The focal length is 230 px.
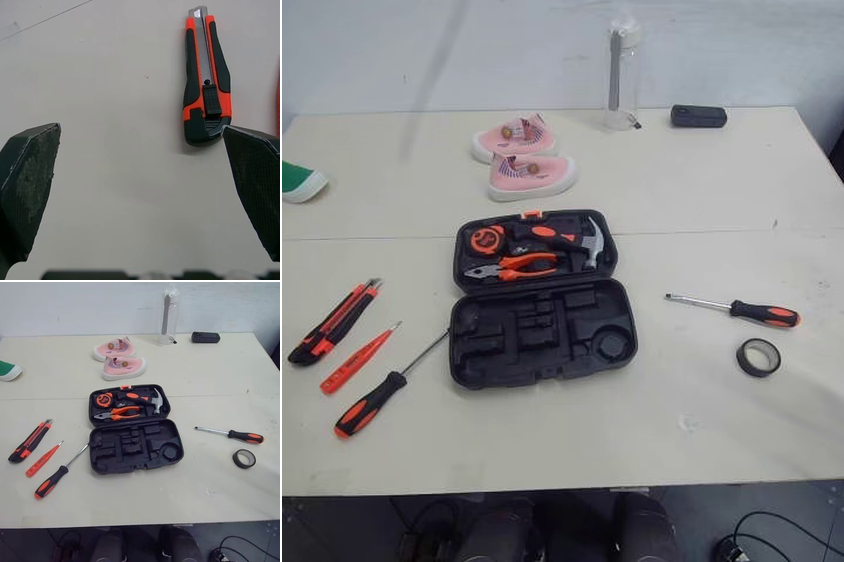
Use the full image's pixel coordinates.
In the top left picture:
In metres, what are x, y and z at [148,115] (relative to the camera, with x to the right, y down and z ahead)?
(0.007, -0.022, 0.207)

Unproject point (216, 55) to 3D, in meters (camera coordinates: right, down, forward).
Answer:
(0.070, -0.079, 0.214)

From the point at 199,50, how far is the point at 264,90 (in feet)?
0.231

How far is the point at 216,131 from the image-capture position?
0.578 feet

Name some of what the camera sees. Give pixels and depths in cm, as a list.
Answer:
- orange-and-black utility knife (206,81): 20.1 cm

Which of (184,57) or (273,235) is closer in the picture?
(273,235)

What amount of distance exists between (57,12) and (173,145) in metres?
0.291

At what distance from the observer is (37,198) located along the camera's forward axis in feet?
0.234

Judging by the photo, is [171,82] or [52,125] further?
[171,82]

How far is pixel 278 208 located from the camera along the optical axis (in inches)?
2.57

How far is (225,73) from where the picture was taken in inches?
7.95

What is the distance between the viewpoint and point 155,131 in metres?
0.197

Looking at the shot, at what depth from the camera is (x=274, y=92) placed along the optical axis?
0.198 meters

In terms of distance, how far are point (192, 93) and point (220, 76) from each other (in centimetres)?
2.9

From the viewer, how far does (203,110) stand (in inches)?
7.38

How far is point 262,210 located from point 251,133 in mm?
26

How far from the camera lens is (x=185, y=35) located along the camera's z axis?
249 millimetres

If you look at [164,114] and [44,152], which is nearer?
[44,152]
